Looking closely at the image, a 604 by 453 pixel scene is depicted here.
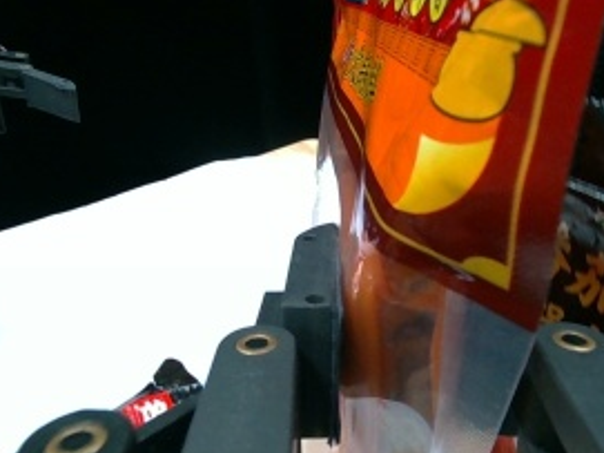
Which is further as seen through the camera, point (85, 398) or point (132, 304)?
point (132, 304)

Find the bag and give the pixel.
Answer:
(453, 242)

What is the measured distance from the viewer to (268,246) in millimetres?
502

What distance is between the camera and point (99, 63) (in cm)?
117.5

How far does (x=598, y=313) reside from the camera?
16.8 cm

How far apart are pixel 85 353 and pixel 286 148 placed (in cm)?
41.6

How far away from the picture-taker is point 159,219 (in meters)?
0.57

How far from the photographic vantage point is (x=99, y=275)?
1.581 ft

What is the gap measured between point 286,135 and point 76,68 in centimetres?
64.0

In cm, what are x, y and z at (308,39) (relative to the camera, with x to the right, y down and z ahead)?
(2.4, -58.6, 152.1)

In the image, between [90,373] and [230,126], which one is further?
[230,126]

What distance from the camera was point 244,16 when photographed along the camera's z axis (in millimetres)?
1369

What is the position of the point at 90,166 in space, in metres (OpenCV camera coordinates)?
(-0.511, -0.147, 1.226)

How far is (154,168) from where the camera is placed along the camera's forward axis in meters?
1.34

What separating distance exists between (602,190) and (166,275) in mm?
400

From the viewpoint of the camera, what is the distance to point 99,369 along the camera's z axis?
378mm

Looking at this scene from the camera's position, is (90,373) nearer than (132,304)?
Yes

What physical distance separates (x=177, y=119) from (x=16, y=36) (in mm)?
401
